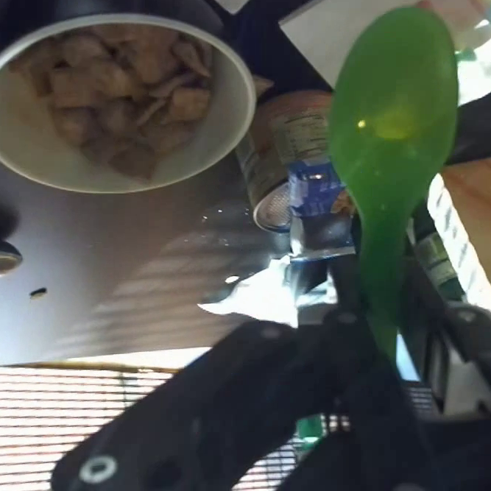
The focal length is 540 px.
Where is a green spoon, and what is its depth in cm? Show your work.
Position in the image: (394, 107)
Edge pixels: (362, 285), (414, 8)
Apparent size = √((414 − 362)² + (285 − 8)²) = 282 px
Actual size ≈ 7.4 cm
Depth = focal length × actual size ÷ apparent size = 540 × 7.4 ÷ 282 = 14.2 cm
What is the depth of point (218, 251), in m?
0.537
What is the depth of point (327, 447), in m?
0.089
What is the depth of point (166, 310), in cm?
65.4
